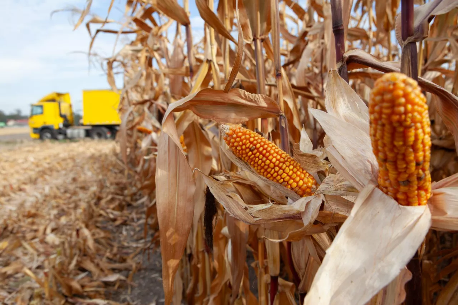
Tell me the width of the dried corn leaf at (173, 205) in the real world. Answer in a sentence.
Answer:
The width of the dried corn leaf at (173, 205) is 5.9 cm.
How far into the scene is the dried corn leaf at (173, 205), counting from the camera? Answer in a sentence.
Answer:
Relative to the camera, the dried corn leaf at (173, 205) sits at a depth of 60.3 cm.
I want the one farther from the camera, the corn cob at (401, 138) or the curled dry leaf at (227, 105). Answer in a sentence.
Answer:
In terms of distance to the camera, between the corn cob at (401, 138) and the curled dry leaf at (227, 105) the larger belongs to the curled dry leaf.
